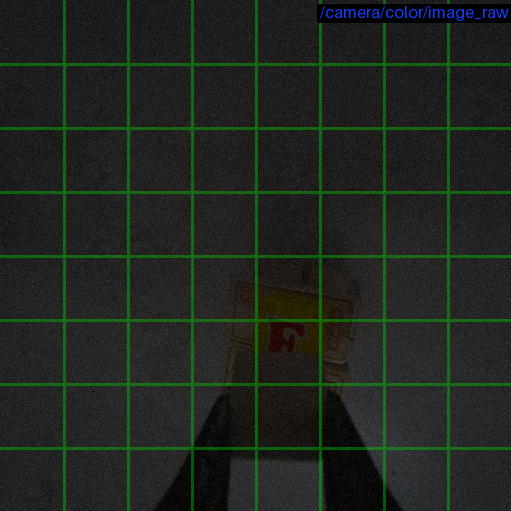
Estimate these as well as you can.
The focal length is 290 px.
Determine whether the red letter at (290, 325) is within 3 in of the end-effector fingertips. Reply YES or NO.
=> YES
